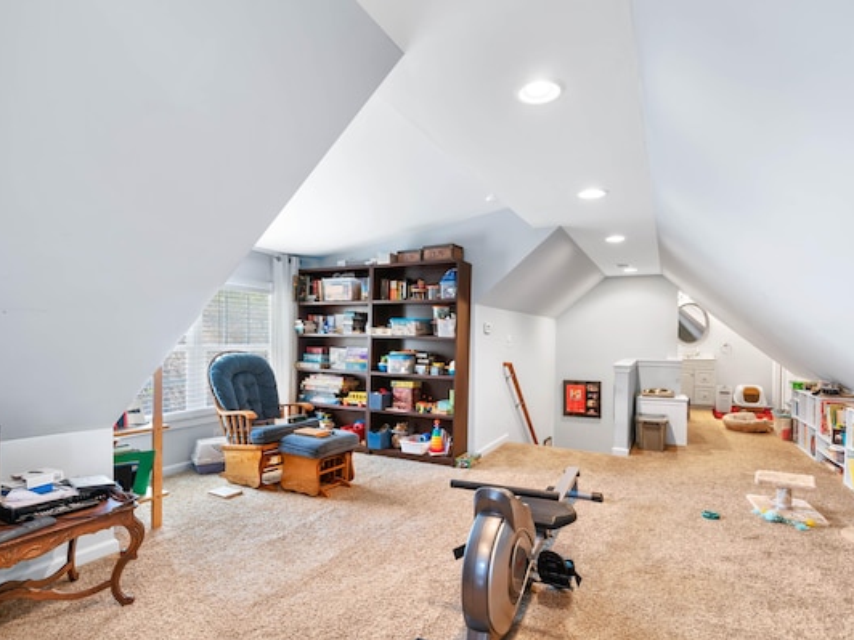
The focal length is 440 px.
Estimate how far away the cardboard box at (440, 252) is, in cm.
448.4
